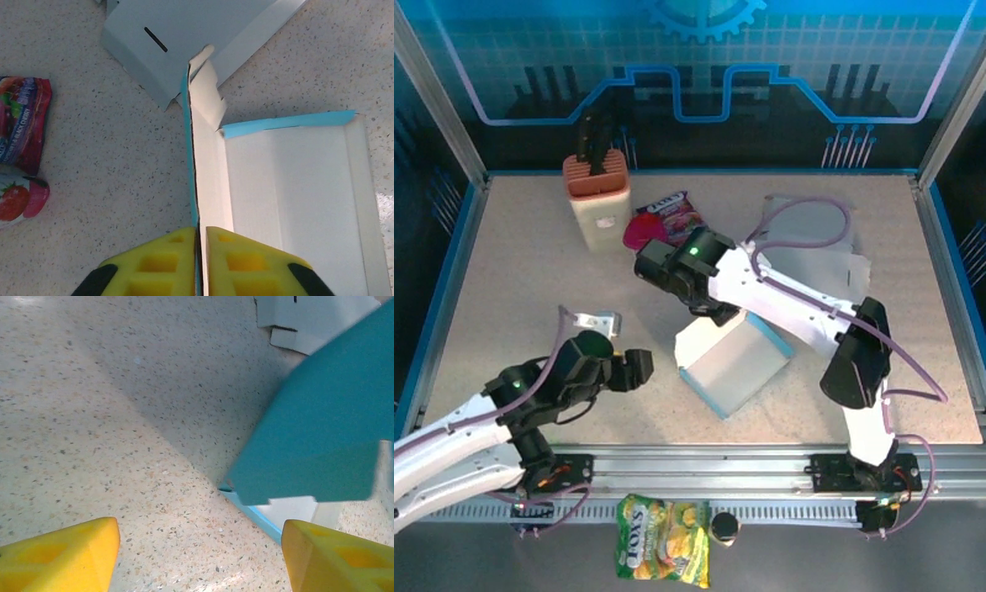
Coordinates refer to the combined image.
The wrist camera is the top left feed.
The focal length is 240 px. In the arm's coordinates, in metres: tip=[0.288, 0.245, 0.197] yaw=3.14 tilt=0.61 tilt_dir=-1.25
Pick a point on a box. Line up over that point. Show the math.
Box: pixel (289, 179)
Where the gripper would land: (236, 198)
Gap right in the image ≈ 0.057 m
Gap up in the image ≈ 0.022 m
Image right, in the arm's axes = (cos(yaw), sin(yaw)) = (cos(3.14), sin(3.14)) = (-1.000, 0.002)
Image up, in the arm's axes = (-sin(yaw), cos(yaw)) = (-0.002, -1.000)
Move = gap right · image right + gap up · image up = 0.057 · (-1.000, 0.002) + 0.022 · (-0.002, -1.000) = (-0.057, -0.022) m
Goal = tip + move = (0.288, 0.245) + (-0.057, -0.022) = (0.231, 0.223) m
Distance to move = √((-0.057)² + (-0.022)²) = 0.061 m
Already lined up (within 0.02 m)? 0.061 ≥ 0.02, so no
